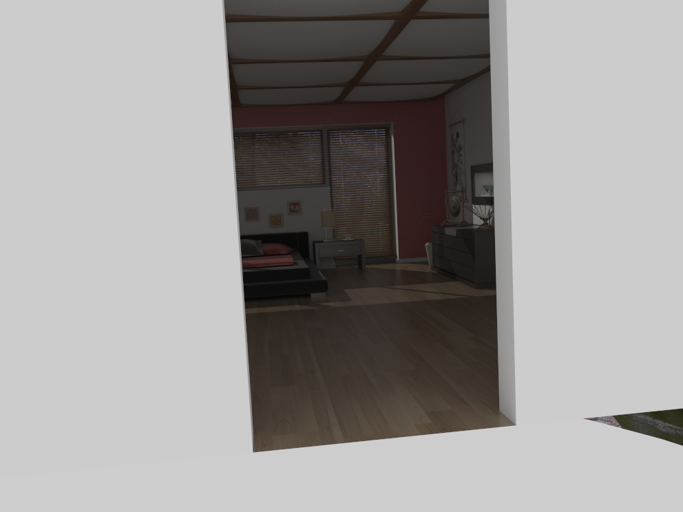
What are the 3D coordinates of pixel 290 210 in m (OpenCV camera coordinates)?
(-0.73, -0.65, 8.85)

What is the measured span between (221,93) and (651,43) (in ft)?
6.26

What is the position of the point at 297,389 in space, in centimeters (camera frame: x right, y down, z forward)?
(-25, 76, 349)

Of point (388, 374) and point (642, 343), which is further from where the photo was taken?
point (388, 374)

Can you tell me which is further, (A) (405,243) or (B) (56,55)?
(A) (405,243)

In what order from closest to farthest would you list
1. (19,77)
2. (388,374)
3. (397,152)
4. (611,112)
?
(19,77), (611,112), (388,374), (397,152)

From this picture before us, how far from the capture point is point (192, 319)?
2.57 m

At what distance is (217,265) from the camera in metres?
2.56

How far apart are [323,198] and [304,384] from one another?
5.55 metres

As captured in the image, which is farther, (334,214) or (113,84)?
(334,214)

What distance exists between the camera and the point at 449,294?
20.8ft

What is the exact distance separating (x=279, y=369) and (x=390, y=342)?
3.10 feet

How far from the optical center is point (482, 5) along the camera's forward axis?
13.8 ft

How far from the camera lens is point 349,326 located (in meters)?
5.05

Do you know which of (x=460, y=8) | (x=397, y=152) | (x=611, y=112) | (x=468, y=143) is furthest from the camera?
(x=397, y=152)

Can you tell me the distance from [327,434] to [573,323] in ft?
4.07

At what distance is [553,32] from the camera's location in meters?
2.65

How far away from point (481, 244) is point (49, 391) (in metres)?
4.90

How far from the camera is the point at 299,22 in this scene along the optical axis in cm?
448

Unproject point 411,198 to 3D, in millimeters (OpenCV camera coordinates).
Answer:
(1050, -863, 9166)

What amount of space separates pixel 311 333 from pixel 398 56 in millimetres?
2826

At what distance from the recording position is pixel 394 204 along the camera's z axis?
30.4 feet

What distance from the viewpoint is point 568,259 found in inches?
109
